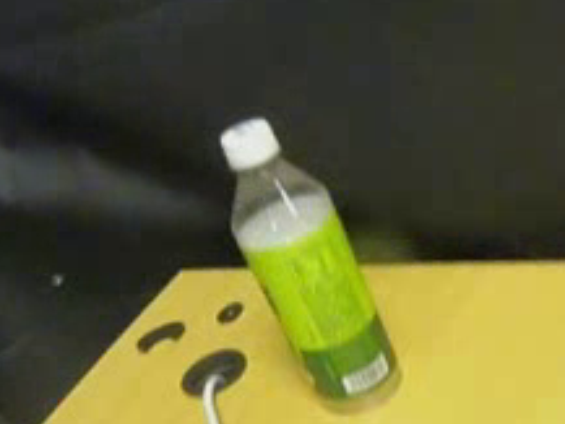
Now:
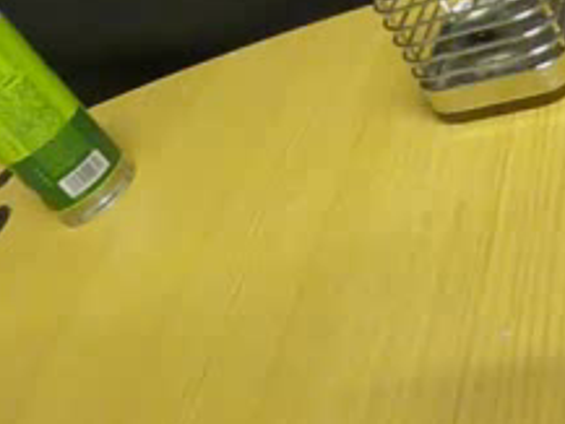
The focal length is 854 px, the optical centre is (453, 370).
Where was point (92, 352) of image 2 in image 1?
out of view
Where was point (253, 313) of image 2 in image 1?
out of view
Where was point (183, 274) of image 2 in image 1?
out of view
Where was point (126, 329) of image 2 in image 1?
out of view
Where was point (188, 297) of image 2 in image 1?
out of view
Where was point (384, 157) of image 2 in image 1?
out of view
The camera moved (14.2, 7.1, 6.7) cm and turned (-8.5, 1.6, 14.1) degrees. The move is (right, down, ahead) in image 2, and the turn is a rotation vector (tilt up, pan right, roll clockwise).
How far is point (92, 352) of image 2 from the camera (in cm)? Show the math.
Same point in image 1: out of view, so can't triangulate
Estimated depth ≈ 38.7 cm
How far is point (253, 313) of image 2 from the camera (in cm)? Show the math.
Same point in image 1: out of view, so can't triangulate
Estimated depth ≈ 35.2 cm
